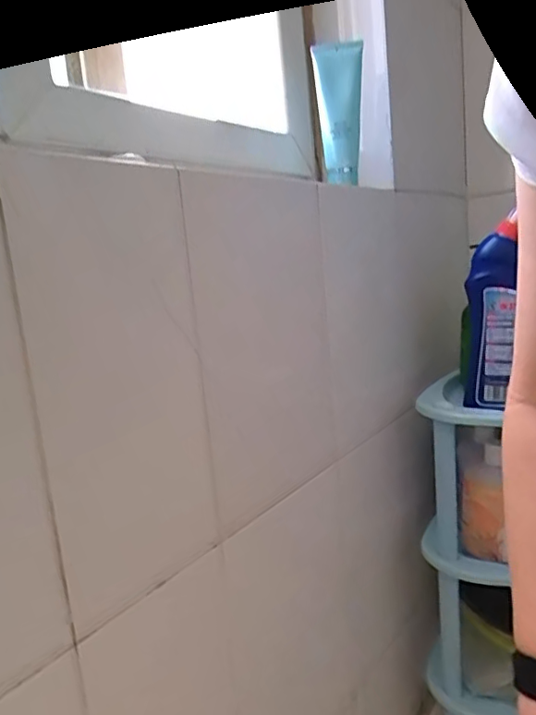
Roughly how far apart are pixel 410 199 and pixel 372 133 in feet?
0.44

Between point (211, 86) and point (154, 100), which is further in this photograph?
point (211, 86)

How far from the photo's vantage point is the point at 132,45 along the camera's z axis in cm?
66.4

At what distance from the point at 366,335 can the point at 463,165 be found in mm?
493

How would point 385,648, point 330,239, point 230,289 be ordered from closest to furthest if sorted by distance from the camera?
point 230,289
point 330,239
point 385,648

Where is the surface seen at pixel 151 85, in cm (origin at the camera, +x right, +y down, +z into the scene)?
(-14.7, -34.3, 70.0)

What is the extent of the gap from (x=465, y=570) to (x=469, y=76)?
0.85m

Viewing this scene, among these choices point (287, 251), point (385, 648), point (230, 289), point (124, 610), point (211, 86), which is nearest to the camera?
point (124, 610)

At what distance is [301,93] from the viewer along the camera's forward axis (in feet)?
2.58

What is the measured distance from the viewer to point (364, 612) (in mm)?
728

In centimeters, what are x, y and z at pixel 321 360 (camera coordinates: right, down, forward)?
(6.1, 0.4, 63.8)

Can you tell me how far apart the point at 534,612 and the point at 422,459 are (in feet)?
1.86

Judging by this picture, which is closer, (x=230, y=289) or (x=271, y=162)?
(x=230, y=289)

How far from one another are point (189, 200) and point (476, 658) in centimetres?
71.6

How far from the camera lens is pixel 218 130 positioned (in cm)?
92.4

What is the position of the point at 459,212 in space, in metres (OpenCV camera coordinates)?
(0.351, -0.266, 1.016)

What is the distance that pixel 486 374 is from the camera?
2.251 feet

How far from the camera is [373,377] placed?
72.1 cm

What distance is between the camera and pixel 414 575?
862 mm

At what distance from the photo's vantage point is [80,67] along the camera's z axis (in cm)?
59.6

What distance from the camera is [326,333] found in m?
0.64

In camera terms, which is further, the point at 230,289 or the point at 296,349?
the point at 296,349

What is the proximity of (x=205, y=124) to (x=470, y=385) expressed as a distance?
1.850 ft
